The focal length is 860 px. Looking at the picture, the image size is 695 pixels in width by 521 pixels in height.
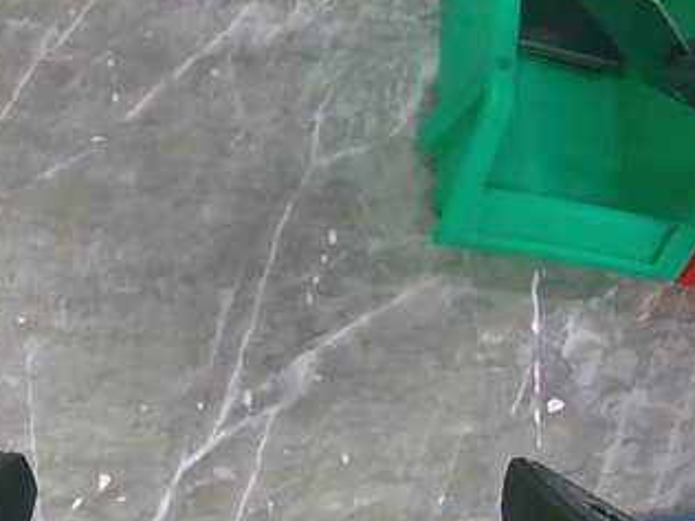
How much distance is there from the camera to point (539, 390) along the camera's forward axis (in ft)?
1.31

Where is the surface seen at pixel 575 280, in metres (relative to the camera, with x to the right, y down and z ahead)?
(0.109, 0.010, 0.423)

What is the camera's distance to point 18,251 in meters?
0.34

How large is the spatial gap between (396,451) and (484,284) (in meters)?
0.09

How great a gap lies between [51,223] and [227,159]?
0.265 ft

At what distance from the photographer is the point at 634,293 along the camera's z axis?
43.1 cm

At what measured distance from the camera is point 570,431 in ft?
1.31

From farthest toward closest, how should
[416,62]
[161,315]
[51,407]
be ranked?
1. [416,62]
2. [161,315]
3. [51,407]

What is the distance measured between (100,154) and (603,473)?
26.7 cm

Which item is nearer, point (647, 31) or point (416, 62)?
point (647, 31)

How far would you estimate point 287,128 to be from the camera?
0.40 m

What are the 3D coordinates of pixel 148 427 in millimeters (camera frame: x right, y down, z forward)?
(-80, 67, 338)

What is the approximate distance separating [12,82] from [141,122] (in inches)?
2.17

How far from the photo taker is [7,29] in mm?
368

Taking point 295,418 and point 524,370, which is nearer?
point 295,418

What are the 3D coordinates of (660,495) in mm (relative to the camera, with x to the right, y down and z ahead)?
(148, 111, 404)

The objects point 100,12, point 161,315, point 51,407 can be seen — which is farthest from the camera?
point 100,12

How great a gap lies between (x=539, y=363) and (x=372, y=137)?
0.13 meters

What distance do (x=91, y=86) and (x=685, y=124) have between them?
0.867 ft

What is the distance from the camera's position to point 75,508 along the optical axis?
1.051ft

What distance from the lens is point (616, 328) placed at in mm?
422

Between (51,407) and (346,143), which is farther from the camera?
(346,143)

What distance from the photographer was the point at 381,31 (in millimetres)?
428
